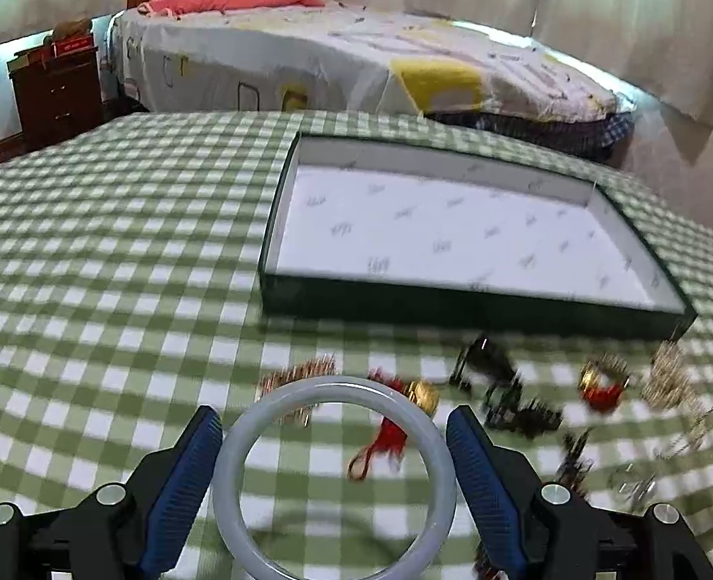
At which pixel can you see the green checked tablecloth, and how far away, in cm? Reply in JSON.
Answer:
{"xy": [71, 347], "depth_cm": 19.6}

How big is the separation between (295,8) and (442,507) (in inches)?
84.94

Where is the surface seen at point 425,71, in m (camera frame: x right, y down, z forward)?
(0.114, -0.351, 0.581)

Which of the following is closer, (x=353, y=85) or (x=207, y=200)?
(x=207, y=200)

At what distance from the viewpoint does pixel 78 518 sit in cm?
5.4

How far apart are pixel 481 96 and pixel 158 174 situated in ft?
1.919

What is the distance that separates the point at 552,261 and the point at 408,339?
0.545 ft

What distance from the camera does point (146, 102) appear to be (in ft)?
4.535

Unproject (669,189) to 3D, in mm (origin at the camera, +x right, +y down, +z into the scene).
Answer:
(1366, -453, 1348)

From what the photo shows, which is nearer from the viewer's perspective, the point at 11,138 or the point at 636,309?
the point at 636,309

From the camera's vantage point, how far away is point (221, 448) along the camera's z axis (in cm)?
10.8

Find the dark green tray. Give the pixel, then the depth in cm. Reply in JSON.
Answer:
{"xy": [475, 301], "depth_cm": 22.6}

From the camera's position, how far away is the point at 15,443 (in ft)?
0.474

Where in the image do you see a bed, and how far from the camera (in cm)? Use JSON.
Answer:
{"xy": [349, 49], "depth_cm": 59.6}

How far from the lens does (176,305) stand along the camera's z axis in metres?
0.233

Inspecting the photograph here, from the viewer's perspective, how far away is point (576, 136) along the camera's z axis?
1.094 m

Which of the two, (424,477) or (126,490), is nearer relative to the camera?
(126,490)

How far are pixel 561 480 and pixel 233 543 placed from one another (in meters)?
0.162

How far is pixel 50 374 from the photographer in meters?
0.180

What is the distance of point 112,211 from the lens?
30.1cm
